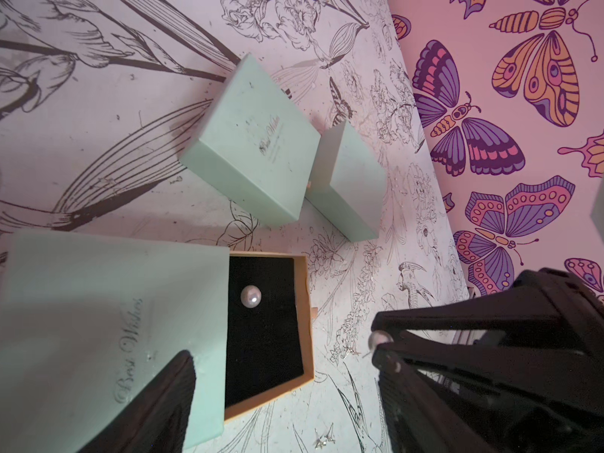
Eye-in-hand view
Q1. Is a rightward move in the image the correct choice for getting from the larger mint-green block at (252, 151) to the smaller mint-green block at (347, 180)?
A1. yes

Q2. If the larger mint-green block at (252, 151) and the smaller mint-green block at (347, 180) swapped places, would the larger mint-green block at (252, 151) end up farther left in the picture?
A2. no

